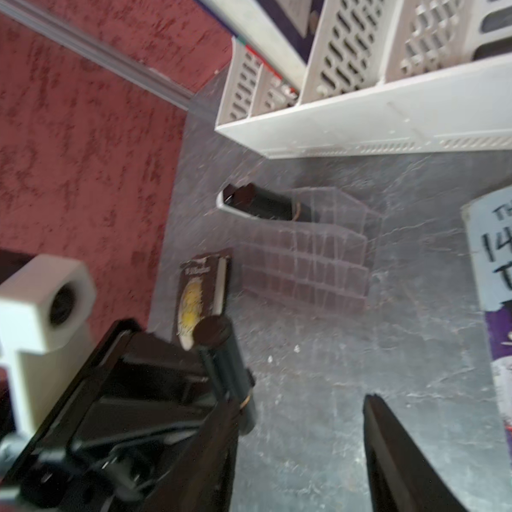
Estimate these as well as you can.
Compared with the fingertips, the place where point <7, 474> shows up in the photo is lower.
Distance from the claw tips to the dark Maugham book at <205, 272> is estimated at 15.4 inches.
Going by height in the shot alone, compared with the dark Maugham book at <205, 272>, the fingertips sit lower.
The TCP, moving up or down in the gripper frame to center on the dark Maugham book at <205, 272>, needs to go 5.8 inches down.
